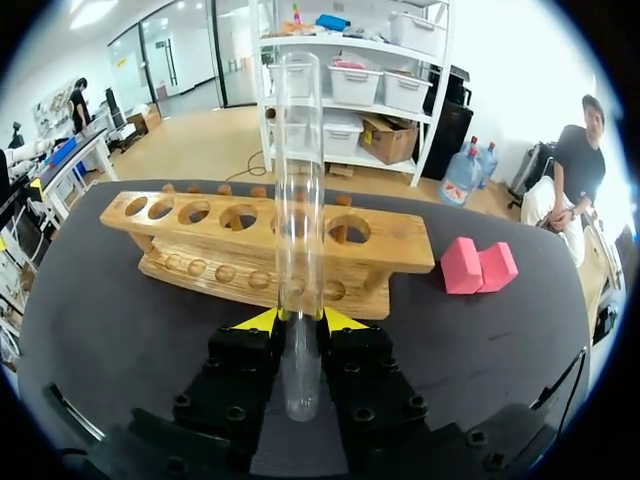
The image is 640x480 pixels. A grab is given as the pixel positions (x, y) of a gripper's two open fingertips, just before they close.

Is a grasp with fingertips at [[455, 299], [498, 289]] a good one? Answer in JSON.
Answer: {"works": false, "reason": "misses"}

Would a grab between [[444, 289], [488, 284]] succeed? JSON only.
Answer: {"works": false, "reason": "slips"}

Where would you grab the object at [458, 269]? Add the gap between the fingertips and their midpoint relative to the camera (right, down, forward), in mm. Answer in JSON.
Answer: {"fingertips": [[437, 270], [483, 263]], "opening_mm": 68, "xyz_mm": [149, 32, 160]}

